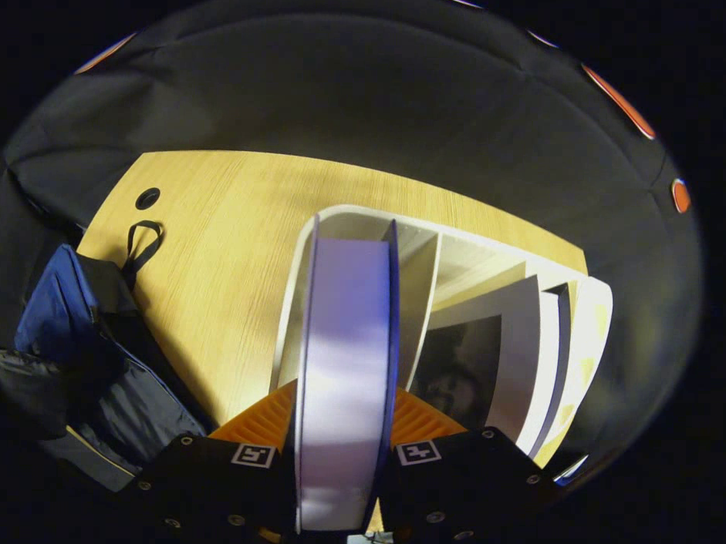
Prompt: How far does pixel (147, 265) lie from the point of view of this shot?
Response: approx. 257 mm

Prompt: From the camera's point of view, is pixel (130, 256) more than 100 mm away? Answer yes or no.
Response: yes

Prompt: What's the z-distance of pixel (373, 152) from the camera?
Response: approx. 333 mm

Prompt: Pixel (315, 340) to pixel (265, 231), how far?
Response: approx. 261 mm

Prompt: Which is further off, pixel (265, 231) or pixel (413, 252)?
Response: pixel (265, 231)

Prompt: Determine the distance from pixel (373, 152) to pixel (413, 252).
Response: approx. 246 mm

